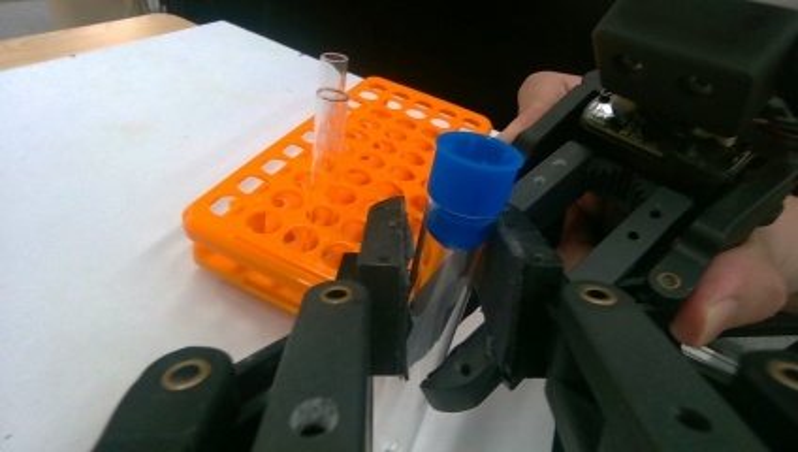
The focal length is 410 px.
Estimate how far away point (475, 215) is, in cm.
8.4
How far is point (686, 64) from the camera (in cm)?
9.8
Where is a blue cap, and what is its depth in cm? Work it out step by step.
Pixel: (473, 211)
Opposite edges: (460, 249), (482, 136)
Size in the image = sqrt((482 - 460)^2 + (249 - 136)^2) = 115 px
Real size ≈ 2.5 cm
Depth = focal length * real size / size in the image = 410 * 2.5 / 115 = 8.9 cm
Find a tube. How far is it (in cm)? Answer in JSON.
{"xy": [452, 189], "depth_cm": 8.2}
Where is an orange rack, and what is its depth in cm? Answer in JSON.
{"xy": [270, 249], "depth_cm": 20.0}
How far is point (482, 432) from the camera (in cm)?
20.6
